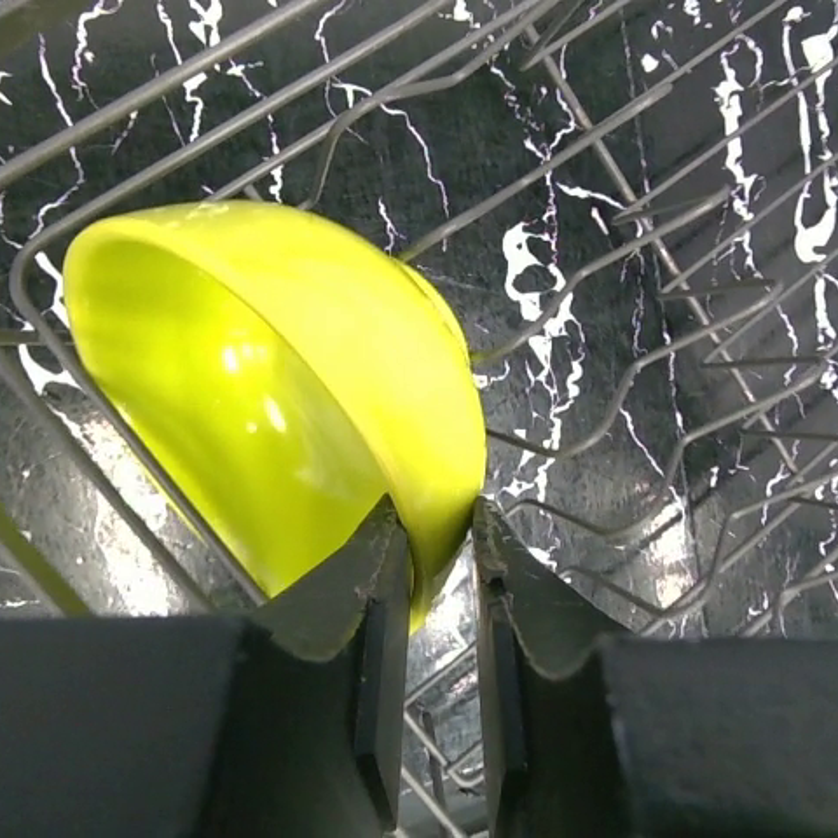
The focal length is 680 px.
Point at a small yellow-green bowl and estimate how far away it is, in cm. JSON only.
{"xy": [267, 418], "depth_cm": 18.1}
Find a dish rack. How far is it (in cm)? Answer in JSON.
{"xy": [535, 39], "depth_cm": 25.0}
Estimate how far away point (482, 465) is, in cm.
14.4
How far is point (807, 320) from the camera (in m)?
0.288
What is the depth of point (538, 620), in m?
0.082
